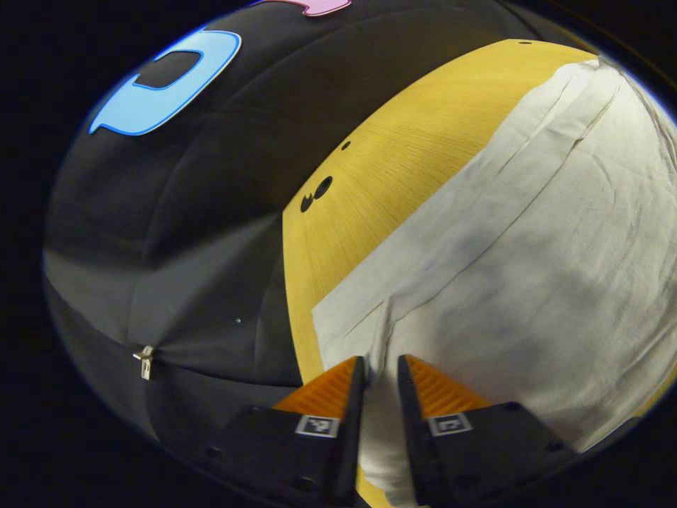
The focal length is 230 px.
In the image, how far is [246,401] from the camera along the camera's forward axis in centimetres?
37.0

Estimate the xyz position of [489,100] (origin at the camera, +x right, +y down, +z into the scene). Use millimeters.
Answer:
(144, -185, 140)

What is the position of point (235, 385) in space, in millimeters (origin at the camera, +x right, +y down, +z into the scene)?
(-249, 325, 387)

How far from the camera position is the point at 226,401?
1.165 feet

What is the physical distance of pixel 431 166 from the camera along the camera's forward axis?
0.173m

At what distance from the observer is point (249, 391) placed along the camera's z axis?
15.40 inches

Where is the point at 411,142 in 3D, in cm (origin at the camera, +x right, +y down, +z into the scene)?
(7.5, -14.2, 21.4)

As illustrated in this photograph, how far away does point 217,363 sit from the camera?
39.3 cm

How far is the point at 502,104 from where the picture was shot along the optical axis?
0.413ft

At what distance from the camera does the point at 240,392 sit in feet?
1.249

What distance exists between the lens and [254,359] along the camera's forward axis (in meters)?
0.439

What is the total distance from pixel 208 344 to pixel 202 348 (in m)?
0.020

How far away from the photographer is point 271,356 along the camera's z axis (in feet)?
1.509
